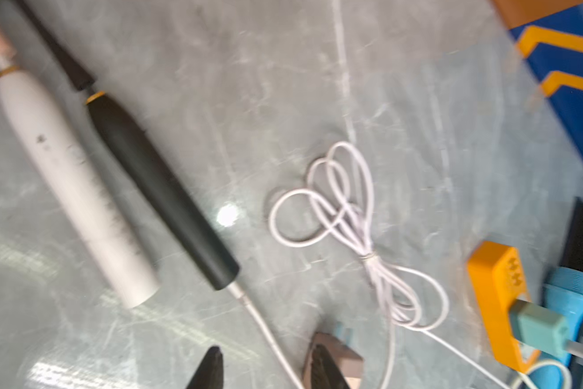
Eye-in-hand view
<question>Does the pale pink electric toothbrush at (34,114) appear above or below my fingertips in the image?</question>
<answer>above</answer>
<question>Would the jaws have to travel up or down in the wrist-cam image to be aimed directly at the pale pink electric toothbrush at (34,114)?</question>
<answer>up</answer>
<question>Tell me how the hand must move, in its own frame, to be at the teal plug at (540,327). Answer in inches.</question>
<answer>11.4 to the right, 6.9 down, 6.3 forward</answer>
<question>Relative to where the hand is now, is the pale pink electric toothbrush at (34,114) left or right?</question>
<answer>left</answer>
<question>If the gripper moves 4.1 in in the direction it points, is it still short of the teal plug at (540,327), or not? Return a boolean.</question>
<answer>true</answer>
